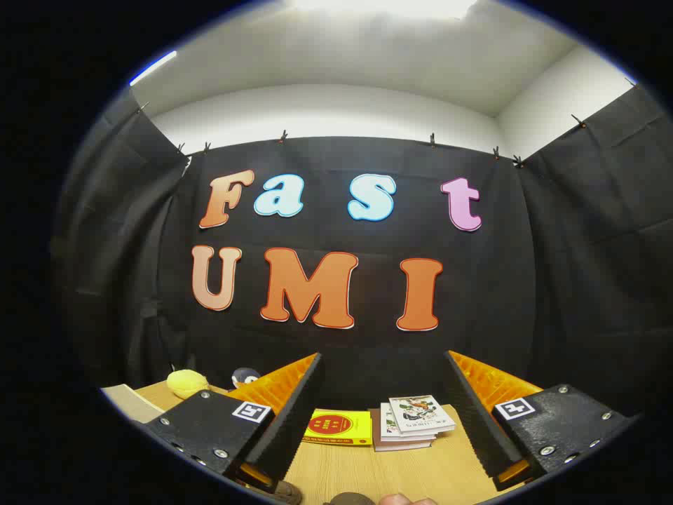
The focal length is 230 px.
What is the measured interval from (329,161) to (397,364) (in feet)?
3.342

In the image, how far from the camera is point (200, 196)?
42.64 inches

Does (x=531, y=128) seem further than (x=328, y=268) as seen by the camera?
Yes

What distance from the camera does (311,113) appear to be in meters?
1.403

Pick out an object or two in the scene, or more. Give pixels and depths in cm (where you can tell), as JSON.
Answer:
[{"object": "flat yellow book", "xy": [341, 428], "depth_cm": 46.1}, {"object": "yellow soft toy", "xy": [186, 382]}, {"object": "white wall", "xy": [320, 112], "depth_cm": 140.2}, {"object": "light wooden table", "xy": [411, 470]}, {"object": "small dark toy", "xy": [245, 376], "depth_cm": 58.3}, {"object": "bright ceiling light", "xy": [383, 6]}]

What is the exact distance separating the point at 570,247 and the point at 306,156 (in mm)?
1280

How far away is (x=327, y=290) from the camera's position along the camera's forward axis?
83.9 centimetres

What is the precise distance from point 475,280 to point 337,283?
536 millimetres

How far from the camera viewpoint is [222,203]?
1.036 m

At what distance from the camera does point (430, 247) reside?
2.700 feet

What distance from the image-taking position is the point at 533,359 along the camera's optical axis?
610 millimetres

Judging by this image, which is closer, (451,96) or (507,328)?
(507,328)

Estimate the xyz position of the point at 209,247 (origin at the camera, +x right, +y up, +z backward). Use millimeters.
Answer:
(-616, 31, -986)

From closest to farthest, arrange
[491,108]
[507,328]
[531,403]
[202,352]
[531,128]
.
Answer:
1. [531,403]
2. [507,328]
3. [202,352]
4. [531,128]
5. [491,108]

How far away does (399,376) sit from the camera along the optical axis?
0.714 m

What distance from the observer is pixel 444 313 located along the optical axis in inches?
29.64

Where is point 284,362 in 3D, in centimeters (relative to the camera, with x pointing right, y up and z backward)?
(-22.4, -48.4, -79.8)

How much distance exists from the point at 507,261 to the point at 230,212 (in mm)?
1267
